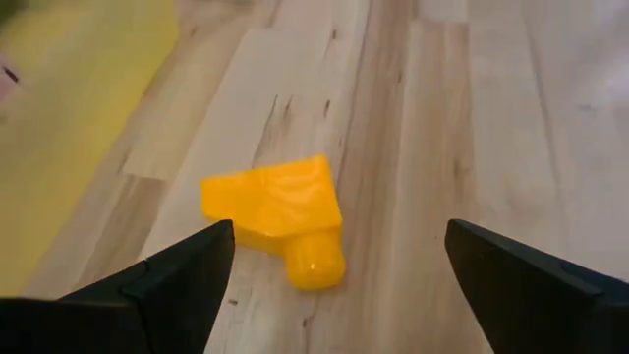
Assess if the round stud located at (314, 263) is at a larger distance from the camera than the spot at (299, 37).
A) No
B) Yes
A
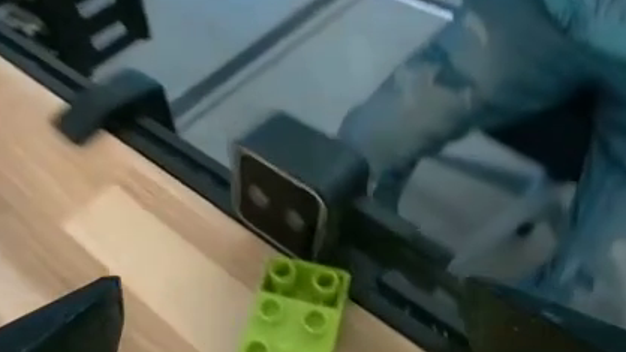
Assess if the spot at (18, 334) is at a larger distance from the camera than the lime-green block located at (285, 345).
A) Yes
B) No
B
